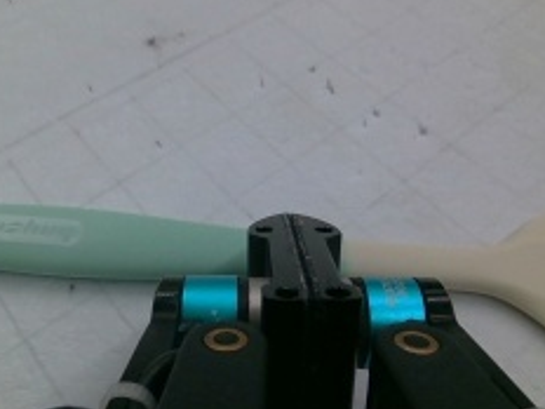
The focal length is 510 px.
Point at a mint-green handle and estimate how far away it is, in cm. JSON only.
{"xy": [29, 240], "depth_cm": 11.9}
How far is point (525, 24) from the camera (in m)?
0.173
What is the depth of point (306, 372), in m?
0.077
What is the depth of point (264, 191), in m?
0.135
